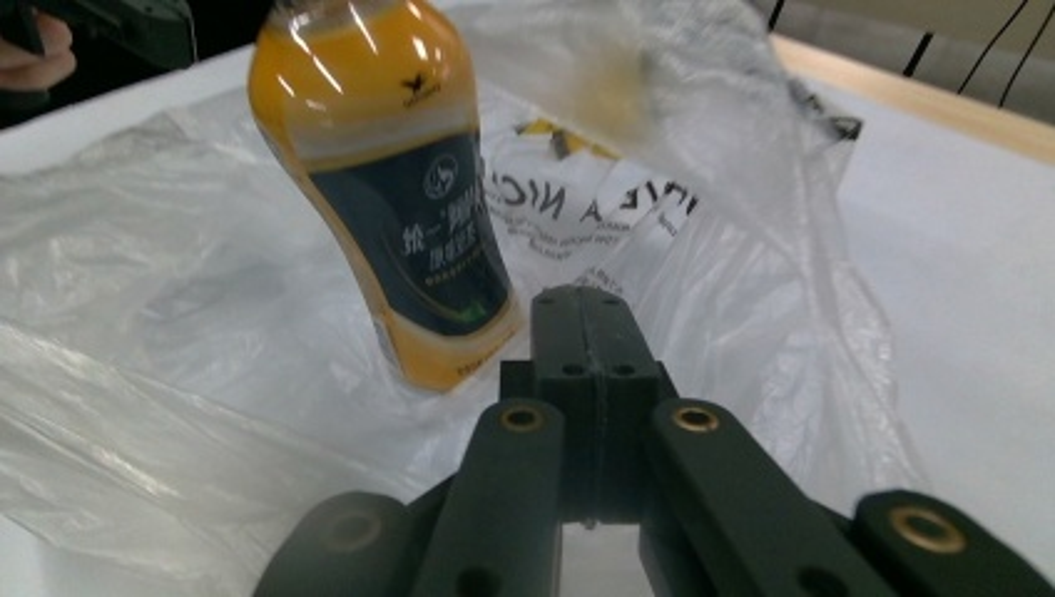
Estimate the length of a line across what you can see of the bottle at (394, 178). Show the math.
True size ≈ 5.2 cm
Edges: (324, 219), (478, 131)
Size in pixels = sqrt((478 - 324)^2 + (219 - 131)^2) = 177 px
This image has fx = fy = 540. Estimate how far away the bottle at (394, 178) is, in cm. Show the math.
Distance = focal length * true size / size in pixels = 540 * 5.2 / 177 = 15.9 cm
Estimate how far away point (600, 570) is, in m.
0.171
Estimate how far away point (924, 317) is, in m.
0.216
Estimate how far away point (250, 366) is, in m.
0.238
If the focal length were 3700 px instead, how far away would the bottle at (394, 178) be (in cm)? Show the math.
Distance = focal length * true size / size in pixels = 3700 * 5.2 / 177 = 108.7 cm
